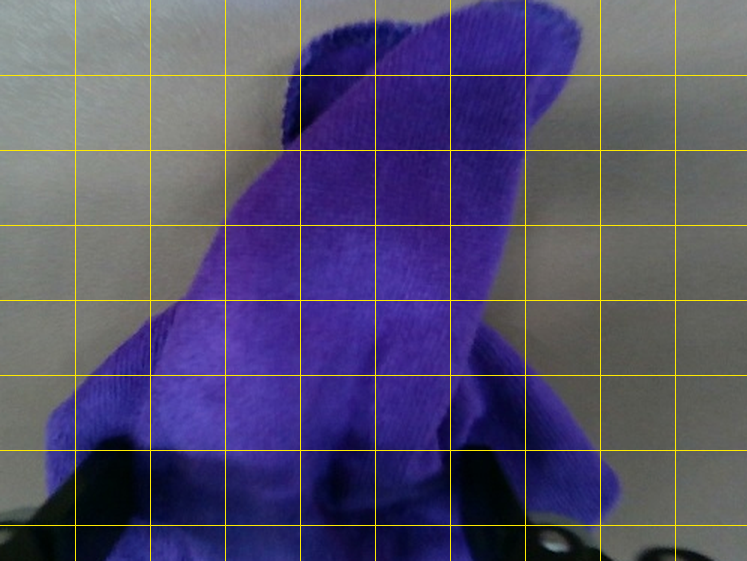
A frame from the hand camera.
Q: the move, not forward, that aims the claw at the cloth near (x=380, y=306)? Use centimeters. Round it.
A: 2 cm to the right and 5 cm up
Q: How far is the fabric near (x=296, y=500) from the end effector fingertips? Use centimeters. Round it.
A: 4 cm
